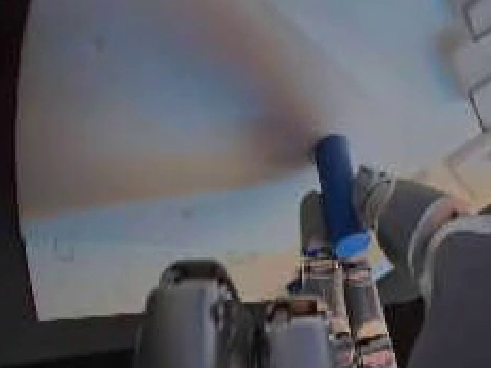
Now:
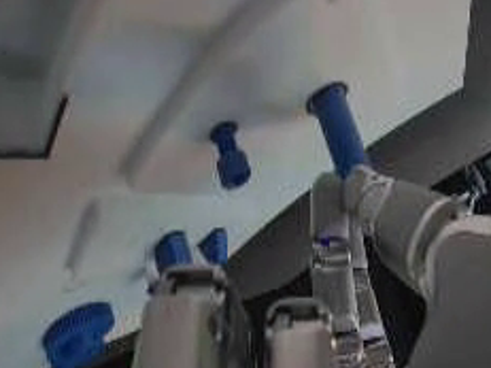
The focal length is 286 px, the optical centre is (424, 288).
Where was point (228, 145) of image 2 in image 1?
out of view
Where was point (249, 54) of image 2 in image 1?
out of view
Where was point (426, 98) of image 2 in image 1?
out of view
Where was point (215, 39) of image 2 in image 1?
out of view
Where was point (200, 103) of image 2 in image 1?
out of view
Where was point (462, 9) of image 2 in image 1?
out of view
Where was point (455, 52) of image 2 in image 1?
out of view
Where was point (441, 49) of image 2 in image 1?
out of view
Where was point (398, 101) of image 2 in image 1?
out of view
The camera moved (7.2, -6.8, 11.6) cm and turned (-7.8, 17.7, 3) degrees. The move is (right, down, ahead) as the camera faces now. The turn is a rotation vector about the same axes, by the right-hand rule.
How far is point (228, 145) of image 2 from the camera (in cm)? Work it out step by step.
In image 1: out of view, so can't triangulate
Depth by eye ≈ 9.4 cm
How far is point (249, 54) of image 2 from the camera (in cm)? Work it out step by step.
In image 1: out of view, so can't triangulate
Depth by eye ≈ 7.3 cm
